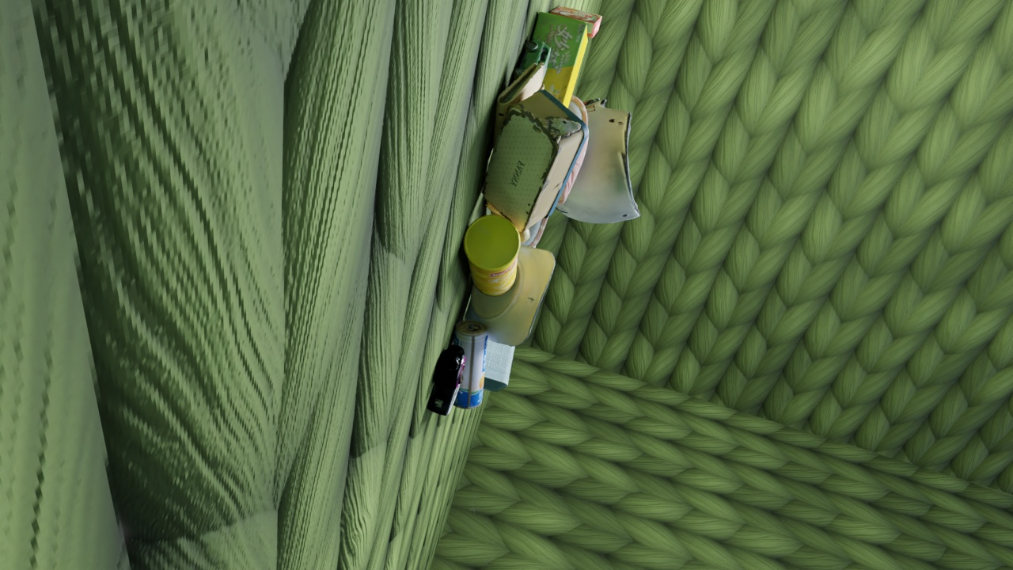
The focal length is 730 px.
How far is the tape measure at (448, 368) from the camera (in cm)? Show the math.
Edge pixels: (453, 344), (446, 387)
Physical span across the line of sight ≈ 6.4 cm
Apparent span = √((453 - 446)² + (387 - 344)²) = 44 px
Distance = focal length · physical span / apparent span = 730 · 6.4 / 44 = 106.2 cm
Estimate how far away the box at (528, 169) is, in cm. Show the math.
Edge pixels: (558, 101), (505, 217)
Physical span across the line of sight ≈ 15.7 cm
Apparent span = √((558 - 505)² + (217 - 101)²) = 128 px
Distance = focal length · physical span / apparent span = 730 · 15.7 / 128 = 89.5 cm
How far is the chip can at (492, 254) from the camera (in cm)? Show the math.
Edge pixels: (492, 214), (492, 296)
Physical span across the line of sight ≈ 11.3 cm
Apparent span = 296 - 214 = 82 px
Distance = focal length · physical span / apparent span = 730 · 11.3 / 82 = 100.6 cm
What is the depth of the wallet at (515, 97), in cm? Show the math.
Edge pixels: (545, 66), (493, 127)
Physical span across the line of sight ≈ 9.9 cm
Apparent span = √((545 - 493)² + (127 - 66)²) = 80 px
Distance = focal length · physical span / apparent span = 730 · 9.9 / 80 = 90.3 cm
